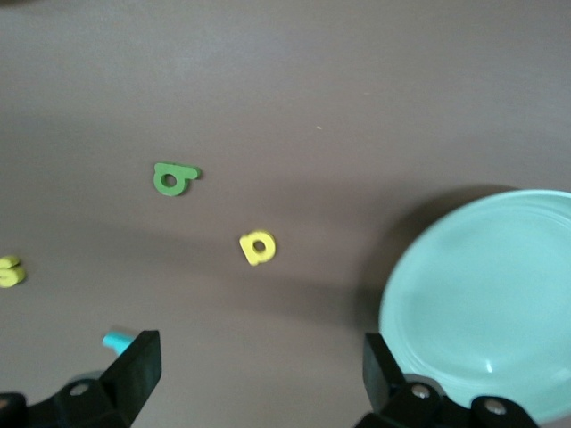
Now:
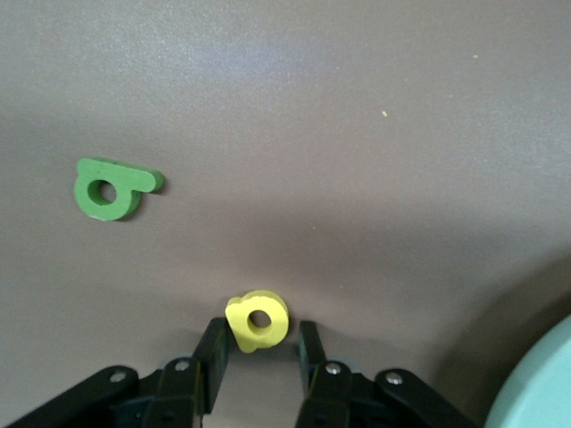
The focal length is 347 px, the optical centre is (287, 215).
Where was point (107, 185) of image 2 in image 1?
[170, 176]
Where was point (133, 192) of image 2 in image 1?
[185, 179]
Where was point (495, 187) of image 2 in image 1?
[385, 165]
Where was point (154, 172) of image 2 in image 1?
[196, 168]
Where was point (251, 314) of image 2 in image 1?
[254, 243]
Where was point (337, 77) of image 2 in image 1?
[292, 109]
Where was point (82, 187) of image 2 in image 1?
[158, 178]
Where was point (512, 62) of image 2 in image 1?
[388, 96]
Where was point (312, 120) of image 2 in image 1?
[280, 134]
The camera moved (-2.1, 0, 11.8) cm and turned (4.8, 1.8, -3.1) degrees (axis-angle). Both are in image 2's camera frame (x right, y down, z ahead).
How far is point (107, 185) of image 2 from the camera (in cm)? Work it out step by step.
Match in image 1: (170, 176)
Lens distortion: small
With the camera's turn undone = (170, 176) rotated by (-4.8, -1.8, 3.1) degrees = (160, 198)
Disparity in x = 160 − 107 = 53 px
Pixels from centre = 160 − 287 = -127 px
Depth = (focal length × move right − pixels from centre × move ahead) ÷ disparity = (347 × (-2.1) − (-127) × 11.8) ÷ 53 = (-728.7 − (-1498.6)) ÷ 53 = 769.9 ÷ 53 = 14.5 cm
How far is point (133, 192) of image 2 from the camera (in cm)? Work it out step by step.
Match in image 1: (185, 179)
Lens distortion: small
With the camera's turn undone = (185, 179) rotated by (-4.8, -1.8, 3.1) degrees = (175, 202)
Disparity in x = 175 − 133 = 42 px
Pixels from centre = 175 − 287 = -112 px
Depth = (focal length × move right − pixels from centre × move ahead) ÷ disparity = (347 × (-2.1) − (-112) × 11.8) ÷ 42 = (-728.7 − (-1321.6)) ÷ 42 = 592.9 ÷ 42 = 14.1 cm
